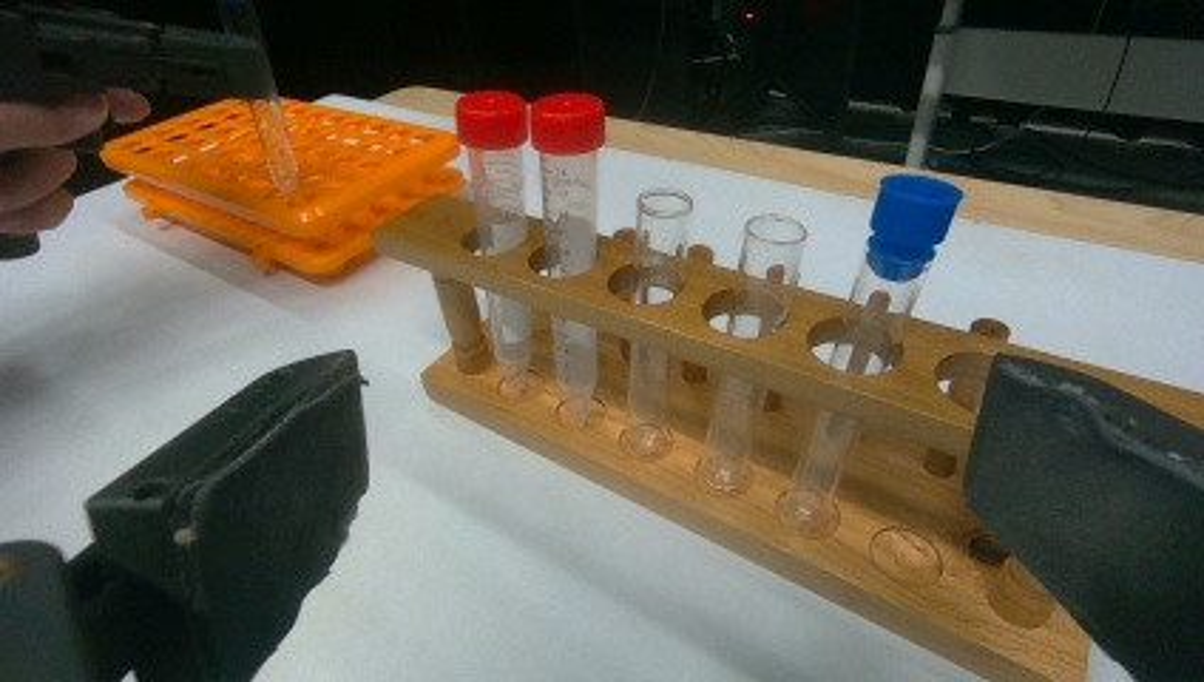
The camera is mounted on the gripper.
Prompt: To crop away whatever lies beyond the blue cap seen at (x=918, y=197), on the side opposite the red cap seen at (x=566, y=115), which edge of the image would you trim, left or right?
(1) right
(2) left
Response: 1

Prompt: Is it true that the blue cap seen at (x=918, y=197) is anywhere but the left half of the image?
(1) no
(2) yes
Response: 2

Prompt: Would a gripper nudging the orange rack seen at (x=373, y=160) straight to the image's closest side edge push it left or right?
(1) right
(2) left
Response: 2

